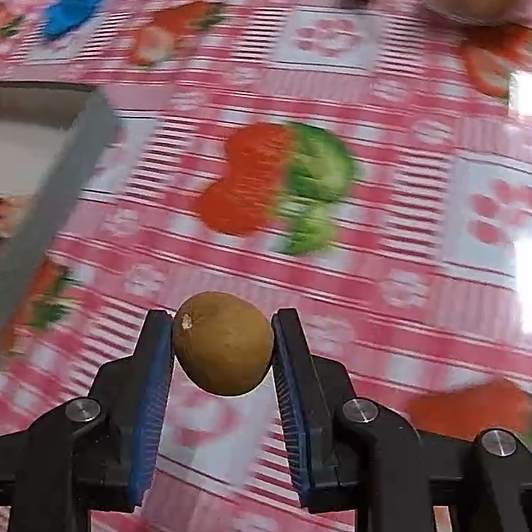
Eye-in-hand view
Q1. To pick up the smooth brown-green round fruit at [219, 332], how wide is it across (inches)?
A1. 1.0 in

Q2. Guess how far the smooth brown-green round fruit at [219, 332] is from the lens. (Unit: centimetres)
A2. 10.7 cm

